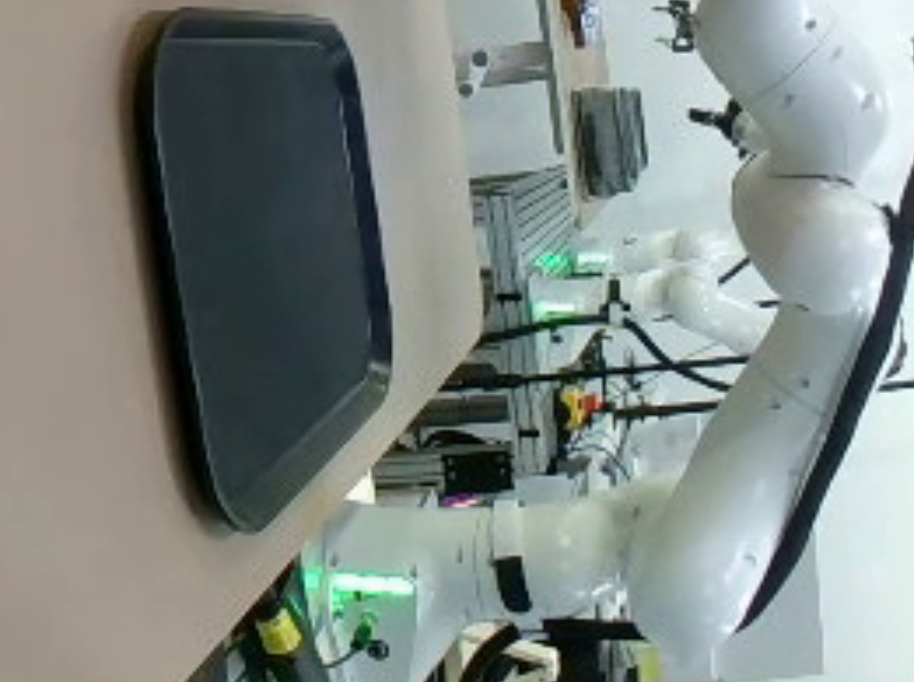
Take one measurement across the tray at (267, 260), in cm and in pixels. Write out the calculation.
Physical span ≈ 28.0 cm
Edges: (233, 13), (298, 495)
Apparent span = √((298 − 233)² + (495 − 13)²) = 486 px
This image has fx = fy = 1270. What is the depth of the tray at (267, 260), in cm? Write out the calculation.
Distance from the camera = focal length × physical span / apparent span = 1270 × 28.0 / 486 = 73.2 cm
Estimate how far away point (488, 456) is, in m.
2.657
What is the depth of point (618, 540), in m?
1.057
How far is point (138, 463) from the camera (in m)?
0.565
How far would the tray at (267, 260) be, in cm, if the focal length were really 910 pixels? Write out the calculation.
Distance from the camera = focal length × physical span / apparent span = 910 × 28.0 / 486 = 52.4 cm
